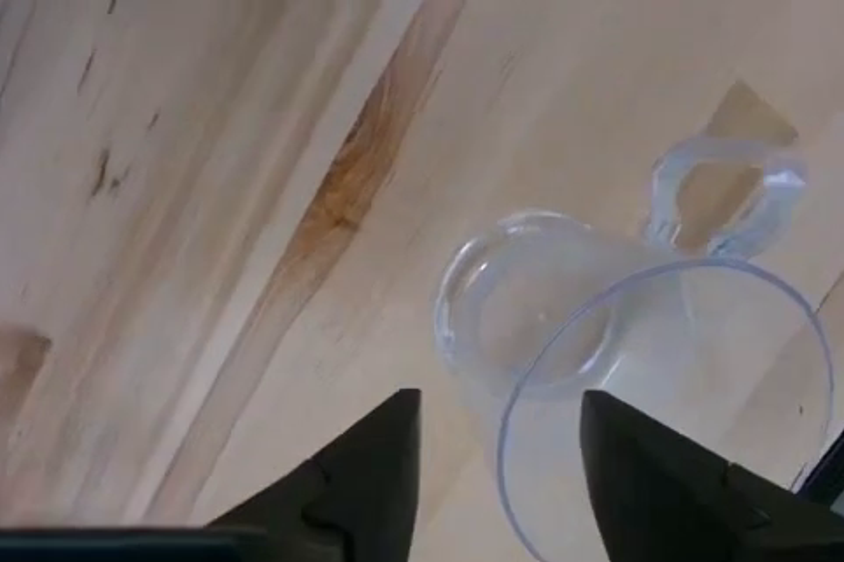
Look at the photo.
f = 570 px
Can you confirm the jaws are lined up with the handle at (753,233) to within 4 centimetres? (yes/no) no
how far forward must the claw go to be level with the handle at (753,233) 9.8 centimetres
